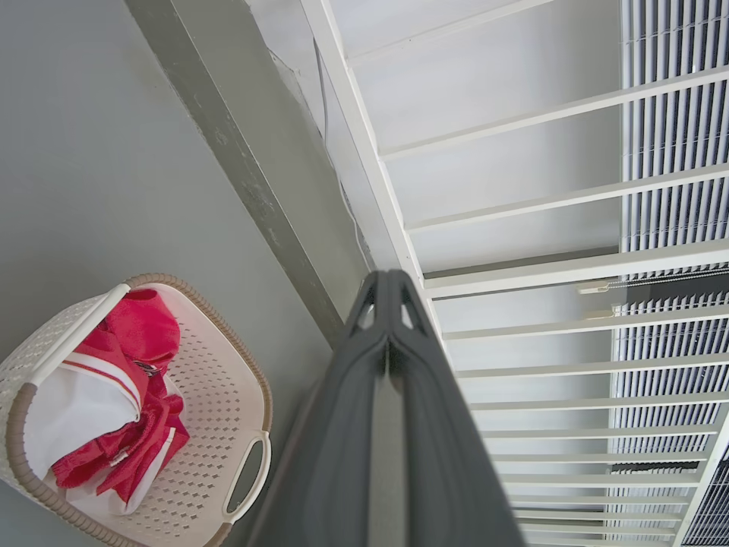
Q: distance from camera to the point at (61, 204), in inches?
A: ~17.4 in.
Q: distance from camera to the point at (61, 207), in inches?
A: ~17.4 in.
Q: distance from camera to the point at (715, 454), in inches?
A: ~42.0 in.
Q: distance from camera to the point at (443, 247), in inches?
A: ~46.7 in.
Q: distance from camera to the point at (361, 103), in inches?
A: ~28.6 in.
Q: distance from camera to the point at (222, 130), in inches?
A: ~25.8 in.
